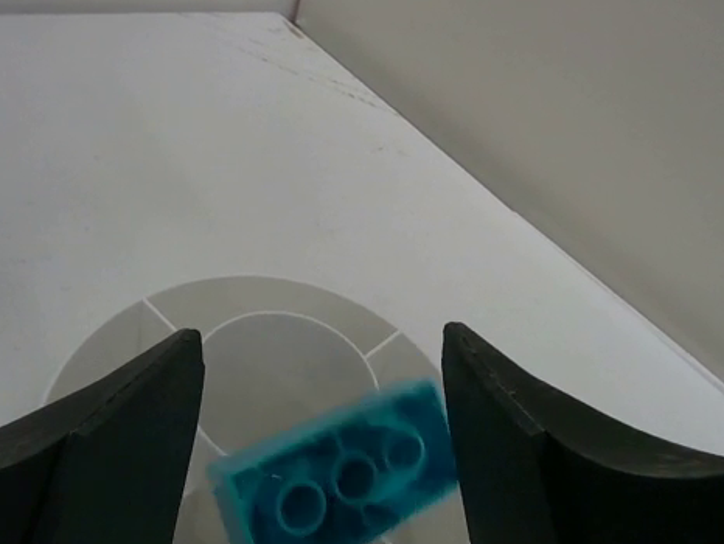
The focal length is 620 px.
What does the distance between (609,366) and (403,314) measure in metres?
0.14

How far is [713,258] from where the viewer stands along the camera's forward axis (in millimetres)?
436

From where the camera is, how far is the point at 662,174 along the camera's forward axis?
1.473 feet

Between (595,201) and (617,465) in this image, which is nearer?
(617,465)

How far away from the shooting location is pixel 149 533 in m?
0.11

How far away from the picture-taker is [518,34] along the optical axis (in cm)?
51.3

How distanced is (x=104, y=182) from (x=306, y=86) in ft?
0.84

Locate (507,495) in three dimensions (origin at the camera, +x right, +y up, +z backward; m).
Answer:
(0.021, -0.033, -0.092)

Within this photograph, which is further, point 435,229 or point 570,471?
point 435,229

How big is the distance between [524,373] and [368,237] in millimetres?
347

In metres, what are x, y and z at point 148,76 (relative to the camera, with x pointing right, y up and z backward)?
(-0.192, 0.176, -0.542)

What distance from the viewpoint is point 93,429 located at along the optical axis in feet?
0.28

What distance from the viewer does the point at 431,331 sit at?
396 millimetres

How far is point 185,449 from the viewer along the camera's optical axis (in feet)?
0.42

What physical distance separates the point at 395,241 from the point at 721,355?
0.25 metres

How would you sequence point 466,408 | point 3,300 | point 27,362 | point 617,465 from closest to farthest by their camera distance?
point 617,465 → point 466,408 → point 27,362 → point 3,300

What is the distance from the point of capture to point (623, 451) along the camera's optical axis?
2.90 inches

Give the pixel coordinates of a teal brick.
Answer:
[334, 482]
